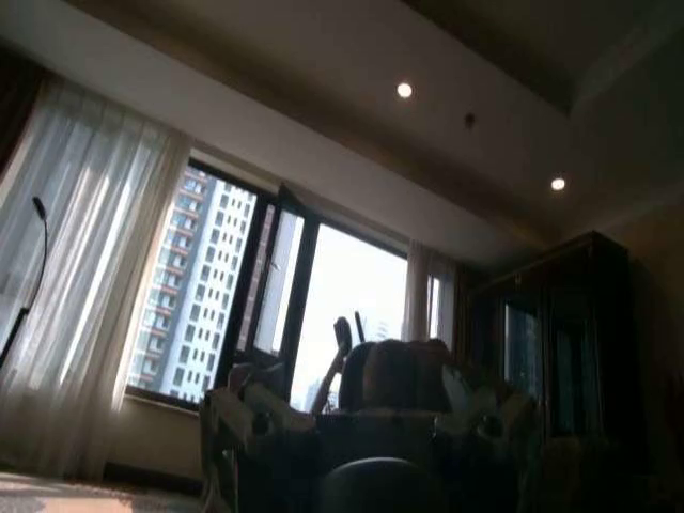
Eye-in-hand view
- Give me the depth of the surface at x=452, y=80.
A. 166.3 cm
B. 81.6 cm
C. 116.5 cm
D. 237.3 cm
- D
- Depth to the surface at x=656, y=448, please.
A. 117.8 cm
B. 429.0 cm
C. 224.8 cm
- C
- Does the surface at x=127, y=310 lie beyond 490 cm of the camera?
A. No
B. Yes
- A
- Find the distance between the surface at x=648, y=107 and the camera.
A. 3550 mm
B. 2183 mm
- B
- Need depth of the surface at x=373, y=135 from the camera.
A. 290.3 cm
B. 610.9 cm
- A
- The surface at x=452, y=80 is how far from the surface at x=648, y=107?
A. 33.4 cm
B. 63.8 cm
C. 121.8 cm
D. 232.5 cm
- C
